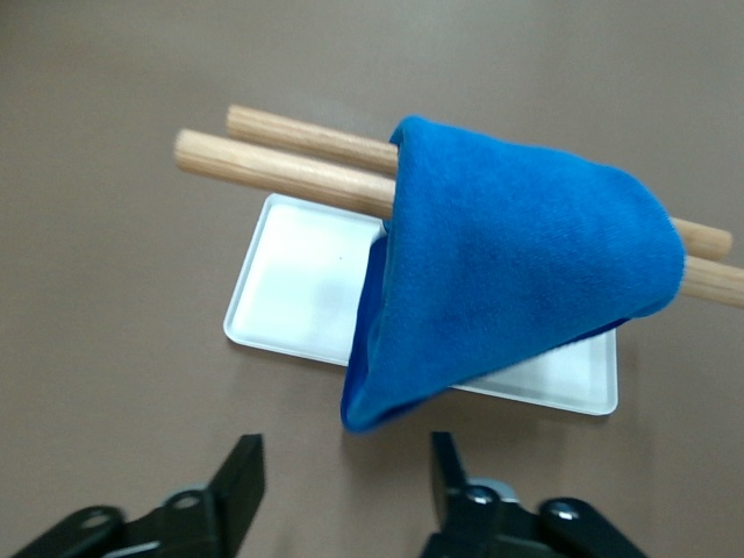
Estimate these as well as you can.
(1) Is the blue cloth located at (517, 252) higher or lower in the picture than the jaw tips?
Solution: higher
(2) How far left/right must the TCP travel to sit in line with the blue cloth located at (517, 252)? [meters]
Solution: right: 0.057
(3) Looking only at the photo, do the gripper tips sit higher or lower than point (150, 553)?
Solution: higher
